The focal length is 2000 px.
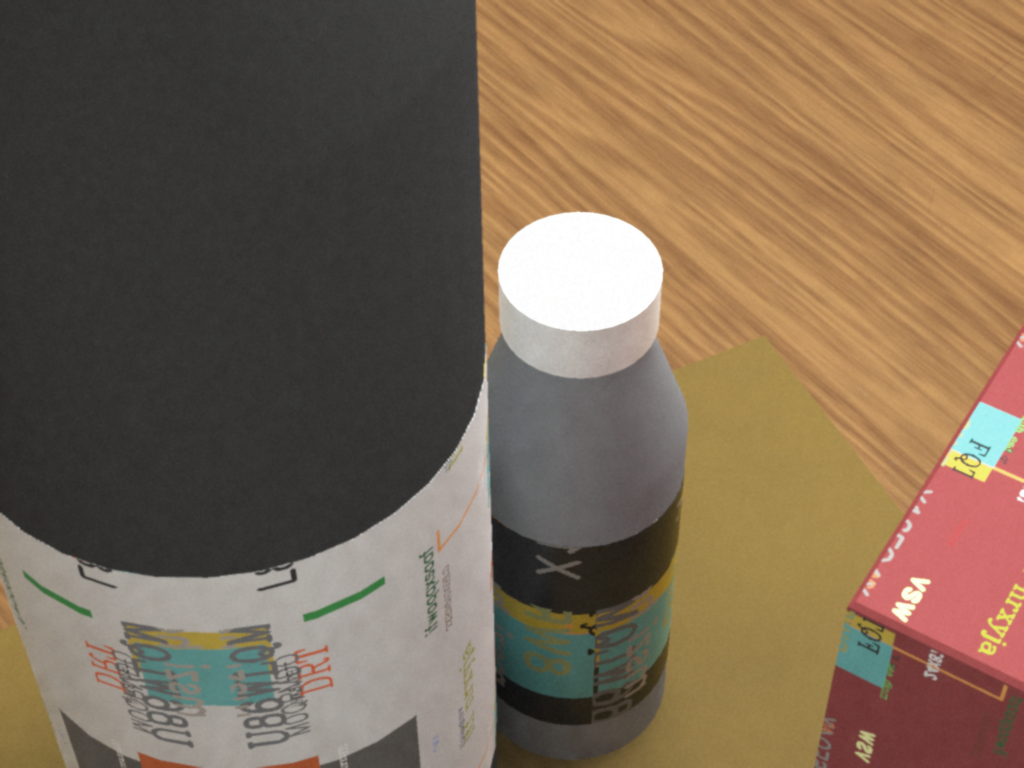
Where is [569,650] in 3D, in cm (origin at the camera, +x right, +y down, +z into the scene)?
(1.2, 5.6, 42.2)

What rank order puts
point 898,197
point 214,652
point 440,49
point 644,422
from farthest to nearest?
point 898,197 → point 644,422 → point 214,652 → point 440,49

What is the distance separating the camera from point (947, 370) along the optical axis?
133.1cm

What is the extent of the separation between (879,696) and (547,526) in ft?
0.389

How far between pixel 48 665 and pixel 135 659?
0.030 metres

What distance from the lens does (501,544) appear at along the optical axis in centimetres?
40.3

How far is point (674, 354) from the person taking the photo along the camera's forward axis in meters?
1.343

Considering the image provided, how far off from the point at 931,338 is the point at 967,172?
0.556ft

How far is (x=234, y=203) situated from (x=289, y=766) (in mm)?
132

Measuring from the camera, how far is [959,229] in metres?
1.418

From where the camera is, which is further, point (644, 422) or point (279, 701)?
point (644, 422)

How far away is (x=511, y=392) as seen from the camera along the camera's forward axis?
1.241 ft

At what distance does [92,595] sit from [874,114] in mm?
1257

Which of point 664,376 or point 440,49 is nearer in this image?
point 440,49

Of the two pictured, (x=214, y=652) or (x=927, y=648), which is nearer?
(x=927, y=648)

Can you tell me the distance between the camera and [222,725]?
1.090ft

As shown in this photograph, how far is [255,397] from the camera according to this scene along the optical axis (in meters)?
0.272

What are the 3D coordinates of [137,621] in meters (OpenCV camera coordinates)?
(-0.058, 0.037, 0.311)

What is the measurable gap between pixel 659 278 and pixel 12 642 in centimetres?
20.2

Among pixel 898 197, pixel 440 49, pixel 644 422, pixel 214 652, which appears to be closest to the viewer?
pixel 440 49

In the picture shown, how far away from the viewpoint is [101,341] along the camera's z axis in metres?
0.261

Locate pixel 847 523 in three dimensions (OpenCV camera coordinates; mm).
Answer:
(84, 35, 499)

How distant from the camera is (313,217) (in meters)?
0.253
